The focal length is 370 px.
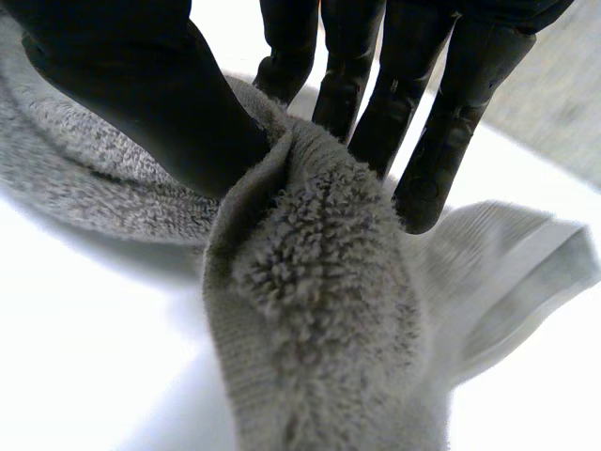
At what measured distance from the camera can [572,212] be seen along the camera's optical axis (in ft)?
1.470

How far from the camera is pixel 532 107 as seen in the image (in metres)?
0.557

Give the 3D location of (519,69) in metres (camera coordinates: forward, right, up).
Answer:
(0.552, 0.336, 0.230)

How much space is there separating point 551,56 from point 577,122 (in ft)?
0.334

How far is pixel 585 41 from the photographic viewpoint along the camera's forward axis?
1.633 ft

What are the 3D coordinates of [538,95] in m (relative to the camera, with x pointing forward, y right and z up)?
(0.548, 0.361, 0.190)

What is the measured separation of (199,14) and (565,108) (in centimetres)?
55.1

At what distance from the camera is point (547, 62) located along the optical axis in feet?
1.740

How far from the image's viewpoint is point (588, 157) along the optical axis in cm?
53.2

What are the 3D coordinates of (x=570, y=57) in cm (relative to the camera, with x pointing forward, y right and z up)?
(51.2, 38.2, 23.0)

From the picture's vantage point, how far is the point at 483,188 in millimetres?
388

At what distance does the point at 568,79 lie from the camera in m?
0.520

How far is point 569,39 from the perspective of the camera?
50.7cm

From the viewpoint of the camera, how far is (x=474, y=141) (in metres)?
0.520
